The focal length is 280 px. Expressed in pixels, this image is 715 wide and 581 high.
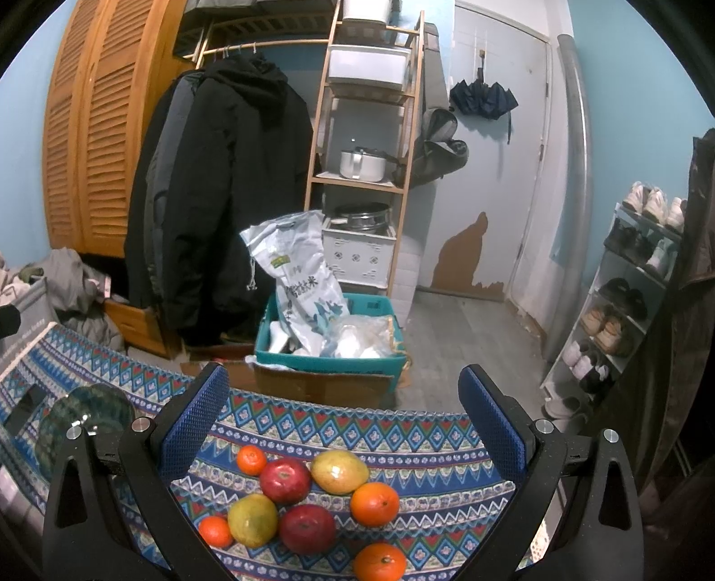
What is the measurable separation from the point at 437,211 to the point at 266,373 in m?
1.35

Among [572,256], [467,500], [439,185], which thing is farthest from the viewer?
[439,185]

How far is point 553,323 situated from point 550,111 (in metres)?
1.32

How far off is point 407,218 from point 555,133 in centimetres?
123.2

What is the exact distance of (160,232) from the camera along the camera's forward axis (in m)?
0.58

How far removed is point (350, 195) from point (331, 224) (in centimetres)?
22.1

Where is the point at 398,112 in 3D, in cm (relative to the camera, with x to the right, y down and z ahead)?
(16.8, -69.0, 91.7)

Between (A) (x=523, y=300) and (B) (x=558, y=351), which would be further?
(A) (x=523, y=300)

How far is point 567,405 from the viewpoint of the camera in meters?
0.87

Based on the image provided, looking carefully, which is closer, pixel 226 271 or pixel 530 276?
pixel 226 271

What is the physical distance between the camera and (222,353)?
33.04 inches

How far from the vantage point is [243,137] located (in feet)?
1.92

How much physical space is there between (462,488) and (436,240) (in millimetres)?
1491

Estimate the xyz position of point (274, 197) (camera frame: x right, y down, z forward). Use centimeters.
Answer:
(-22.3, -25.1, 70.0)

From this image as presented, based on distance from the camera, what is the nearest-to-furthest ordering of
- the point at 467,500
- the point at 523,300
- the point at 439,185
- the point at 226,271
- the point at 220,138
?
the point at 467,500, the point at 220,138, the point at 226,271, the point at 439,185, the point at 523,300

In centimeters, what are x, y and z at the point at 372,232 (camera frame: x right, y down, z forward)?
(4.9, -19.3, 91.1)

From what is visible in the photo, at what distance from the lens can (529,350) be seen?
1.32 metres

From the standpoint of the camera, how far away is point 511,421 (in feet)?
0.23

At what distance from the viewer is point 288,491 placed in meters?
0.28

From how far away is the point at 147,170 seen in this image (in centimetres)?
54.0

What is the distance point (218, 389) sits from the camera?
0.09 meters

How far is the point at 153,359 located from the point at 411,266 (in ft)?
3.87

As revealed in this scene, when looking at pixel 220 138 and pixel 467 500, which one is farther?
pixel 220 138
